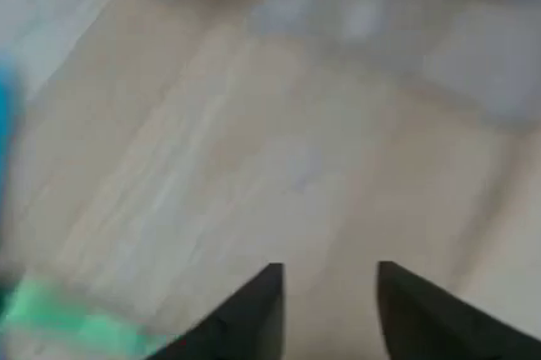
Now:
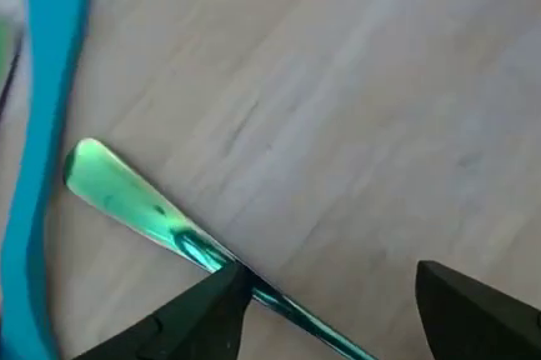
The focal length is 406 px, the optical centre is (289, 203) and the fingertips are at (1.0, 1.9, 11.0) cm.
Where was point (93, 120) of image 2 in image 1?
[16, 216]
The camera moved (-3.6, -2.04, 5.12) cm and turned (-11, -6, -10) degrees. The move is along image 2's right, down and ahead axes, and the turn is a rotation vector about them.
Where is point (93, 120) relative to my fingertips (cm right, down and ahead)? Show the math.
In image 1: (16, 216)
Lens distortion: too large to triangulate
Depth ~ 10.8 cm
Right of the camera = (x - centre x) * depth / focal length = (93 - 289) * 10.8 / 406 = -5.2 cm
Down from the camera = (y - centre y) * depth / focal length = (120 - 203) * 10.8 / 406 = -2.2 cm
From the fingertips = (right, down, depth) - fingertips = (-5.2, -2.2, 10.8) - (1.0, 1.9, 11.0) = (-6.2, -4.1, -0.2) cm
Is that point where the fingertips would close? no
